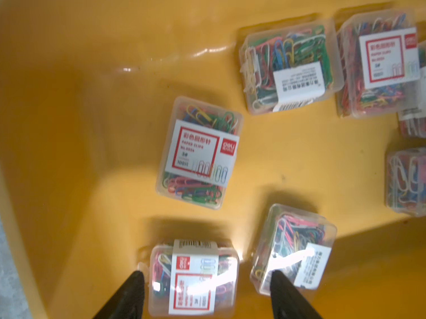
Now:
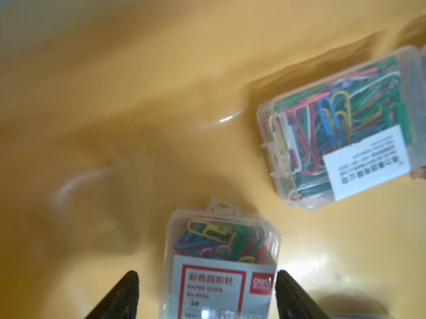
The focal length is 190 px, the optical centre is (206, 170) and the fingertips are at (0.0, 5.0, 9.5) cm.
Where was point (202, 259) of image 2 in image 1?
[193, 124]
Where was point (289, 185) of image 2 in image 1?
[254, 98]
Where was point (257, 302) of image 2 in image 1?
[224, 159]
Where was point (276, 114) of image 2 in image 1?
[249, 48]
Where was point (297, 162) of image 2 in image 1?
[259, 79]
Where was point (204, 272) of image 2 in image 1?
[193, 133]
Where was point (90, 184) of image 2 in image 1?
[125, 79]
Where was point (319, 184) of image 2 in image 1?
[272, 97]
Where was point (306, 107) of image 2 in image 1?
[268, 45]
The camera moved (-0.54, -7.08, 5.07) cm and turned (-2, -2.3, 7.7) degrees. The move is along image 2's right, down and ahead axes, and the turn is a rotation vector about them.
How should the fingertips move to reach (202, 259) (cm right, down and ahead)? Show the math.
Same point in image 1: (193, 124)
Lens distortion: small
Corrected for the turn = (193, 124) rotated by (2, 2.3, -7.7) degrees = (194, 119)
Parallax in y = 119 − 259 = -140 px
Pixels from centre = 119 − 170 = -51 px
Depth = (focal length × move down − pixels from centre × move ahead) / parallax = (190 × (-7.08) − (-51) × 5.07) / (-140) = (-1345.2 − (-258.57)) / (-140) = -1086.63 / (-140) = 7.8 cm
Right of the camera ≈ -0.2 cm
Down from the camera ≈ 3.4 cm
From the fingertips = (right, down, depth) − fingertips = (-0.2, 3.4, 7.8) − (0.0, 5.0, 9.5) = (-0.2, -1.6, -1.7) cm
If I closed now, would that point be between the fingertips? no
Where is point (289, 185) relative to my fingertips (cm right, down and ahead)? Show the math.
Same point in image 1: (254, 98)
Lens distortion: small
Corrected for the turn = (254, 98) rotated by (2, 2.3, -7.7) degrees = (252, 83)
Parallax in y = 83 − 185 = -102 px
Pixels from centre = 83 − 170 = -87 px
Depth = (focal length × move down − pixels from centre × move ahead) / parallax = (190 × (-7.08) − (-87) × 5.07) / (-102) = (-1345.2 − (-441.09)) / (-102) = -904.11 / (-102) = 8.9 cm
Right of the camera = (x − centre x) × depth / focal length = (289 − 206) × 8.9 / 190 = 3.9 cm
Down from the camera = (y − centre y) × depth / focal length = (185 − 170) × 8.9 / 190 = 0.7 cm
From the fingertips = (right, down, depth) − fingertips = (3.9, 0.7, 8.9) − (0.0, 5.0, 9.5) = (3.9, -4.3, -0.6) cm
If I closed now, would that point be between the fingertips? no
